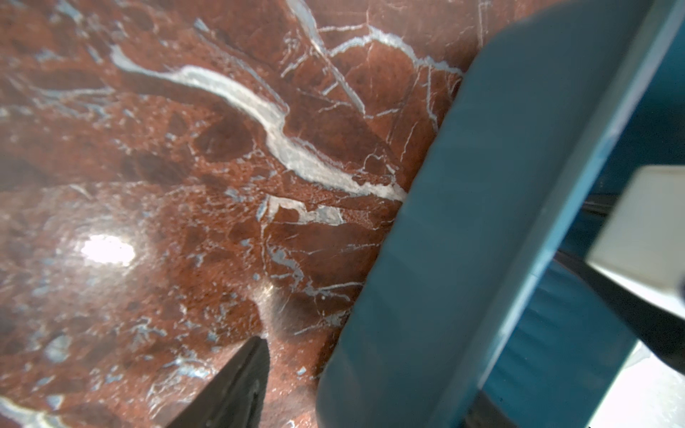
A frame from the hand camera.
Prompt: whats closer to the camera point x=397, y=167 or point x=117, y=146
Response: point x=117, y=146

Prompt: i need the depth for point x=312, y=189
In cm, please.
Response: 9.6

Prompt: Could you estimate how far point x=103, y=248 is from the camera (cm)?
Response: 7.2

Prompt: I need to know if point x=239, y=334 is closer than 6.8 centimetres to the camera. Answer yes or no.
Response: no

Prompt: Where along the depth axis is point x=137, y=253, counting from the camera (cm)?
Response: 7.7

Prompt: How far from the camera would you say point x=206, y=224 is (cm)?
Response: 8.3

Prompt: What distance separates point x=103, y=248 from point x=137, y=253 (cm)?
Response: 0.8

